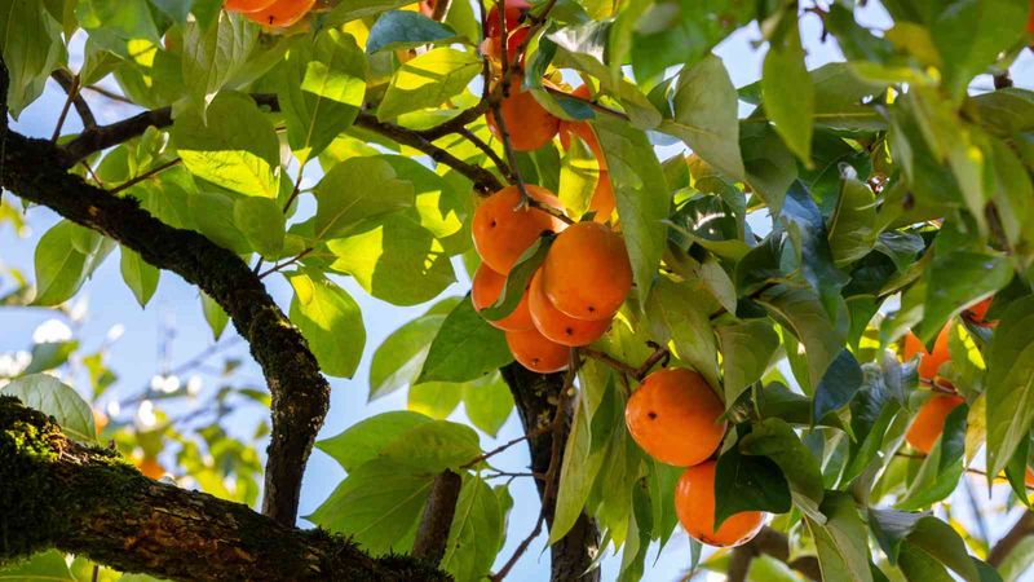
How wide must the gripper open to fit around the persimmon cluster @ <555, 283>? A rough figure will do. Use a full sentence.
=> In reality, the persimmon cluster @ <555, 283> is 0.1 m wide.
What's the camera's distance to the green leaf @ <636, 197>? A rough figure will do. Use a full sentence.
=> In camera coordinates, the green leaf @ <636, 197> has a depth of 1.2 m.
